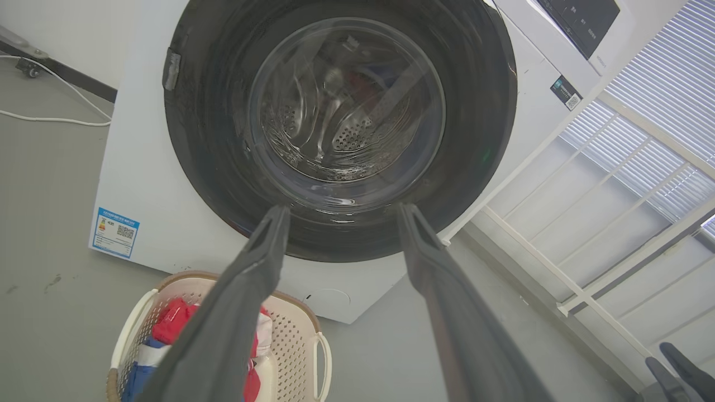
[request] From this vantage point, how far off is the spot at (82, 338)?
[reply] 0.43 meters from the camera.
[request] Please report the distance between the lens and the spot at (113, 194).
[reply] Its depth is about 0.45 meters.
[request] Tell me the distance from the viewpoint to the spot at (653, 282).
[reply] Roughly 1.45 meters.
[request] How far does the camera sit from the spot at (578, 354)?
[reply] That's 1.51 meters.
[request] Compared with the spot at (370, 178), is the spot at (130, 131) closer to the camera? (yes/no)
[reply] yes
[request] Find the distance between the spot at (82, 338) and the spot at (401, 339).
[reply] 0.74 meters or so.
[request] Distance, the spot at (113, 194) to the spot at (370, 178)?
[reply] ~0.44 meters
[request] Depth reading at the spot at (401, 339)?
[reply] Maybe 0.83 meters.
